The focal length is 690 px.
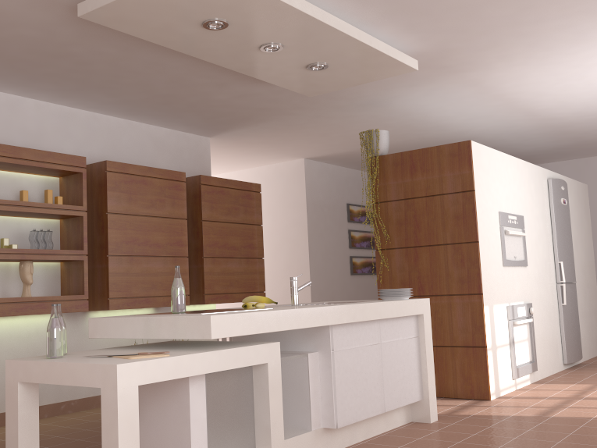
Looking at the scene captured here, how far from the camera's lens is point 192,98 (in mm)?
5665

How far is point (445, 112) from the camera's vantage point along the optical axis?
6.57 m

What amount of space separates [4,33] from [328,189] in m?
5.30

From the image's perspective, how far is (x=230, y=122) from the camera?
6540 mm

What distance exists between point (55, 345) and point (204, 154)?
14.1 ft

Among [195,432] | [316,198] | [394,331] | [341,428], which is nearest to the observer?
[195,432]

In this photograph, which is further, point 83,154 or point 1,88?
point 83,154

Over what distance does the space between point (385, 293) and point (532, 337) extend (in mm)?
2270

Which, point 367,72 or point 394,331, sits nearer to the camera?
point 394,331

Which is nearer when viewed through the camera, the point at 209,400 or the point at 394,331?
the point at 209,400

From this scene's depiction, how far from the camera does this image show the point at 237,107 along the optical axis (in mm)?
6004

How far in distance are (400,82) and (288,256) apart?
11.5ft

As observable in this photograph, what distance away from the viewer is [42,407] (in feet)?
17.2

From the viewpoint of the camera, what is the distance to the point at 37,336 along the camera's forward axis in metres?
5.27

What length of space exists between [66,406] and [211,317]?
3071 millimetres

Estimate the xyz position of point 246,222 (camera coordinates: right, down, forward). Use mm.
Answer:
(-515, -12, 6891)

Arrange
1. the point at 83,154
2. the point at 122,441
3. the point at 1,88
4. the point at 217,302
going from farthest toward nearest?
1. the point at 217,302
2. the point at 83,154
3. the point at 1,88
4. the point at 122,441

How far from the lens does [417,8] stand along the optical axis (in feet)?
13.4

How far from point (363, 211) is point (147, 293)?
174 inches

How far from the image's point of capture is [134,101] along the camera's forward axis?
223 inches

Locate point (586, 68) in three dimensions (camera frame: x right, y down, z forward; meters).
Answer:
(2.22, -1.20, 5.44)

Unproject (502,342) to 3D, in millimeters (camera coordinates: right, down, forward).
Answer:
(1634, 946, 5621)

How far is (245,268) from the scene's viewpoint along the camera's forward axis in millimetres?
6806
